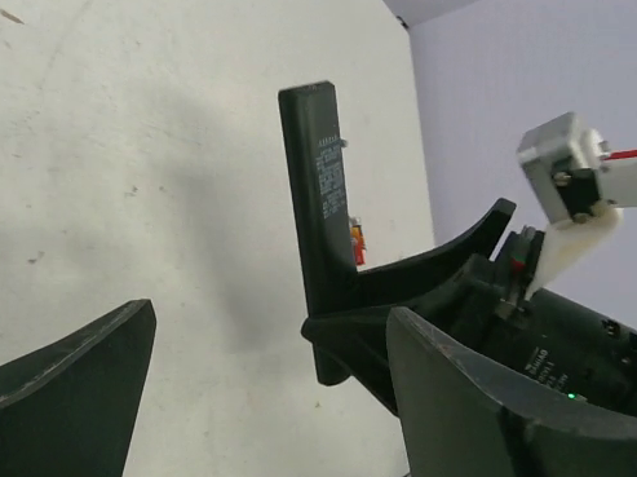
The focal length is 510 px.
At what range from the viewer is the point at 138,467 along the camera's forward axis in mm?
283

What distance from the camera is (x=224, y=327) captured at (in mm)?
369

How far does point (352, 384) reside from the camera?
527 millimetres

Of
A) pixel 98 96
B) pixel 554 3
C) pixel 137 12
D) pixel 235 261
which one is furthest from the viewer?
pixel 554 3

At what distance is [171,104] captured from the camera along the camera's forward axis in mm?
359

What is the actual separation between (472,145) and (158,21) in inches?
25.29

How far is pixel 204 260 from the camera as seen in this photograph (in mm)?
363

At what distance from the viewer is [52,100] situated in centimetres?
27.5

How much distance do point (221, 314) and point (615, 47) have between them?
0.76 metres

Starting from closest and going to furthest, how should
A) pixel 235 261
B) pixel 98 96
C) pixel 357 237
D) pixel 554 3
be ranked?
pixel 98 96
pixel 235 261
pixel 357 237
pixel 554 3

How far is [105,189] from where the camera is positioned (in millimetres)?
296

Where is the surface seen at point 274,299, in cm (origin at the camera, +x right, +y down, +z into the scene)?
(-3.8, 5.2, 43.0)

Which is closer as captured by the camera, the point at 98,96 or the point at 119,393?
the point at 119,393

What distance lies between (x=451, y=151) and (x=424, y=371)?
0.83m

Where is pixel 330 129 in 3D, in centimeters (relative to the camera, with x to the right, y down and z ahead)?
(0.6, -6.2, 29.5)

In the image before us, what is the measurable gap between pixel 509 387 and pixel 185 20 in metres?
0.38

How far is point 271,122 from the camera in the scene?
47.5cm

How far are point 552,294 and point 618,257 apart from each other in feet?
1.96

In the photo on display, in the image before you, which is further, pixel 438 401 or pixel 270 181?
pixel 270 181

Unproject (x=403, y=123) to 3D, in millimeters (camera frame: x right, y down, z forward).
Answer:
(133, -180, 814)

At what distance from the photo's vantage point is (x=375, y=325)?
278 millimetres

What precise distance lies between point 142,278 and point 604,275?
69.0 cm

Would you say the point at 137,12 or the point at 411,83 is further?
the point at 411,83
